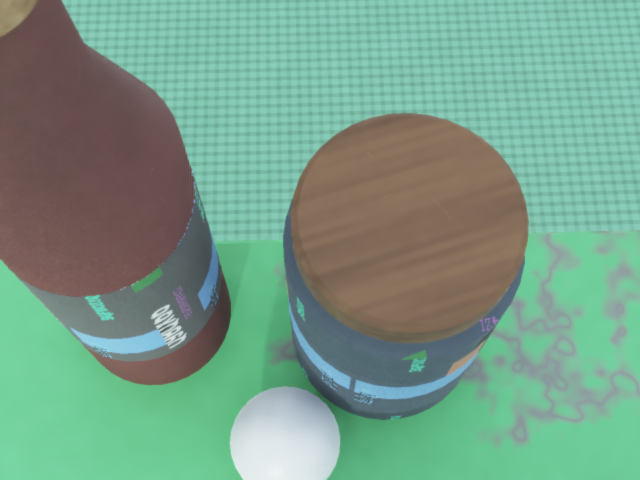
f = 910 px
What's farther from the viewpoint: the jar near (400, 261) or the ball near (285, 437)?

the ball

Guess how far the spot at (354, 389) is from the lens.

30.6 centimeters

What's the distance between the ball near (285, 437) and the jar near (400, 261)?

9.5 centimeters

